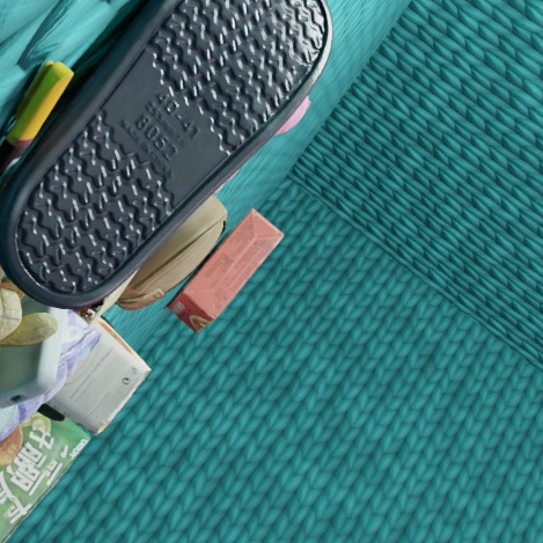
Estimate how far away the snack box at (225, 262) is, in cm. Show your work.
Opposite edges: (268, 220), (183, 322)
True size ≈ 13.6 cm
Size in pixels = √((268 - 183)² + (322 - 220)²) = 133 px
Focal length ≈ 1060 px
Distance = focal length · true size / size in pixels = 1060 · 13.6 / 133 = 108.4 cm
